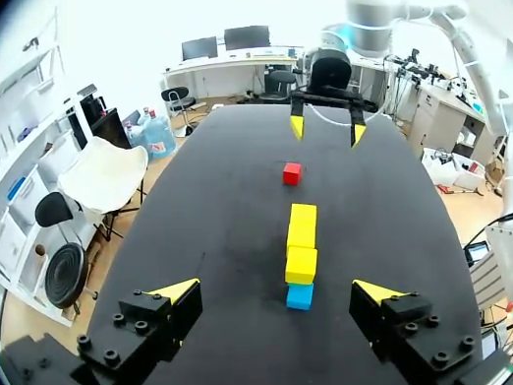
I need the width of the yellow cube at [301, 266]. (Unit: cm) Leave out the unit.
3.1

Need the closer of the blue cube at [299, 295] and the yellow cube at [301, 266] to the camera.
yellow cube

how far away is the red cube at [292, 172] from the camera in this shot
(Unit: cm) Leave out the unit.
39.5

